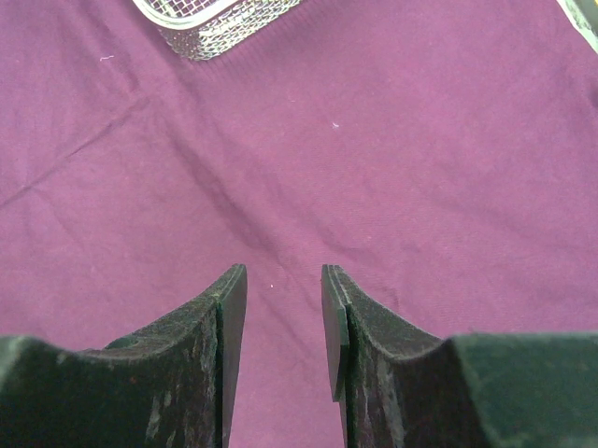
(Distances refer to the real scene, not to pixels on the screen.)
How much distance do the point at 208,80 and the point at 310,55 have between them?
7.9 centimetres

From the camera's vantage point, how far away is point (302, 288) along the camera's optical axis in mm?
280

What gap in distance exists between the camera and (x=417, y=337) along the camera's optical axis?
0.08m

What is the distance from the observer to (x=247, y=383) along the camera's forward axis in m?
0.28

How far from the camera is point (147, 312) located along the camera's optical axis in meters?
0.27

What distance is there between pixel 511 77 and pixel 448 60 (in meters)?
0.05

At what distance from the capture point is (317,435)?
28.2 centimetres

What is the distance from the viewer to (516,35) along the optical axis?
28.9 centimetres

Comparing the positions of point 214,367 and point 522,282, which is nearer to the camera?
point 214,367

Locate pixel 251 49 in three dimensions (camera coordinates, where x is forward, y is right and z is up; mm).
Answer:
(275, -37, 132)

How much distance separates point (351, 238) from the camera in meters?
0.28

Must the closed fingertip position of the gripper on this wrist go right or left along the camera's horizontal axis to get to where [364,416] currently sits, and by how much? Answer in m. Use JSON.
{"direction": "right", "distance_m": 0.018}

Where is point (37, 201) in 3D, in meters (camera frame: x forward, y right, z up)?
(0.266, -0.192, 0.018)

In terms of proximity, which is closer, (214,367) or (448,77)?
(214,367)

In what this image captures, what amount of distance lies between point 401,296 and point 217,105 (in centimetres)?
20.1

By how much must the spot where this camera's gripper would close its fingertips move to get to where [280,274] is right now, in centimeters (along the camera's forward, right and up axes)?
(12.9, -0.8, -1.9)

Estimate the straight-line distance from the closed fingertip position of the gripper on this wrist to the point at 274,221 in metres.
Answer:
0.13

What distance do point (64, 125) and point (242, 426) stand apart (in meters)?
0.26

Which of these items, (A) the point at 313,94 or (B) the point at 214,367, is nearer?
(B) the point at 214,367

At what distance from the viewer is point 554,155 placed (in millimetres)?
292

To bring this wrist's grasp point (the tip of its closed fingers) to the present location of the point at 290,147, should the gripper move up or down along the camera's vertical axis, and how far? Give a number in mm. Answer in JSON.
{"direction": "up", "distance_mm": 78}

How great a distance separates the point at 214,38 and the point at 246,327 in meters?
0.20

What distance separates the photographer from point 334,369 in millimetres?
111

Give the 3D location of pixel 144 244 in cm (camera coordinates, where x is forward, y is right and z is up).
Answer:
(27.2, -11.6, -1.4)

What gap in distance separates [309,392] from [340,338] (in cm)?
21.4
